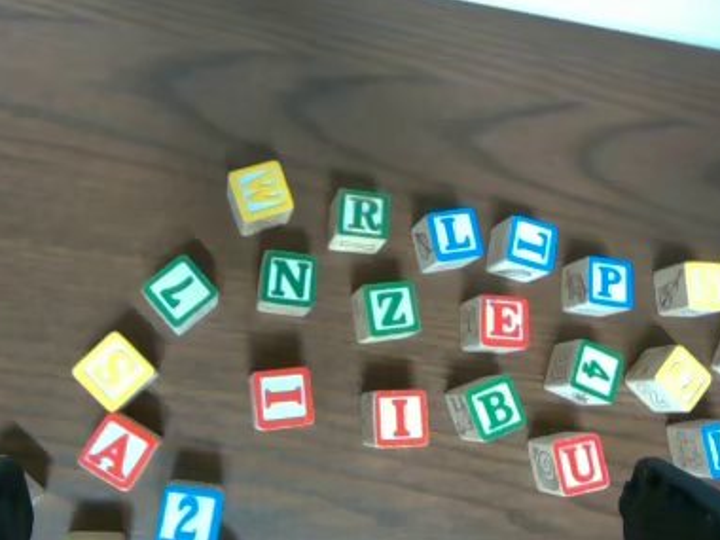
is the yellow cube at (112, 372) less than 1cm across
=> nope
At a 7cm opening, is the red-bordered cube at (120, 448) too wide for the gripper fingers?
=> nope
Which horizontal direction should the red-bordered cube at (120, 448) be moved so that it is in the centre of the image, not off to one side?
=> right
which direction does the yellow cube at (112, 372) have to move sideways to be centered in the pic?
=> right
